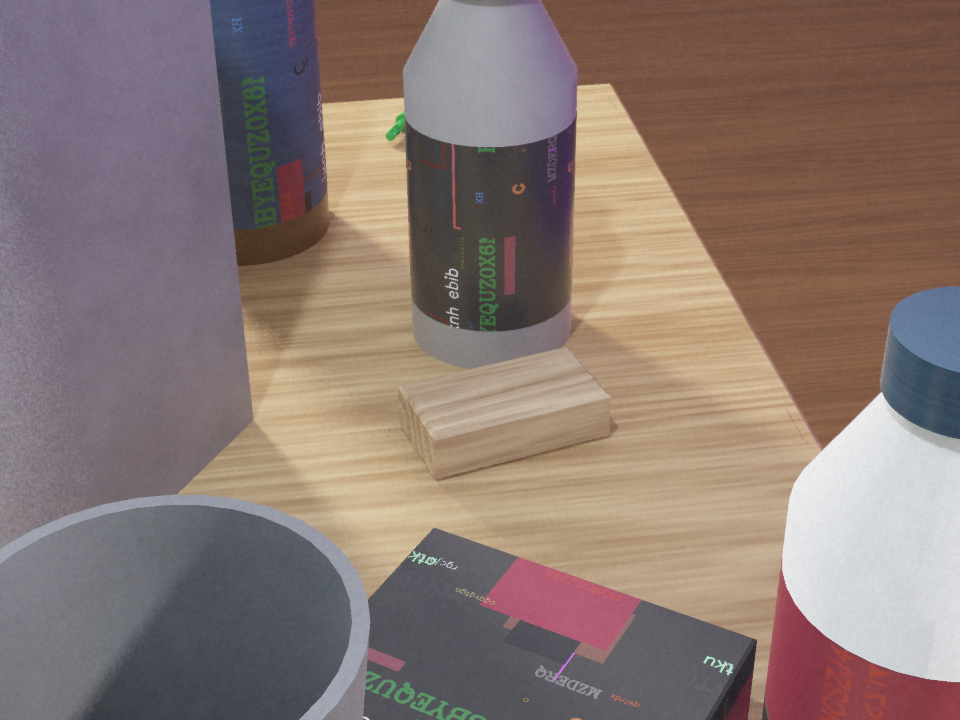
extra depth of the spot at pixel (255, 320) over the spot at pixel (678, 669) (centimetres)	18.6
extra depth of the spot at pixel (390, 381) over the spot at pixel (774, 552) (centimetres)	7.4
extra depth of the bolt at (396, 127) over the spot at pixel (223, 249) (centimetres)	21.1
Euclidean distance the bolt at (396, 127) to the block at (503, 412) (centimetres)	23.3
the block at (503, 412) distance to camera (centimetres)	46.3
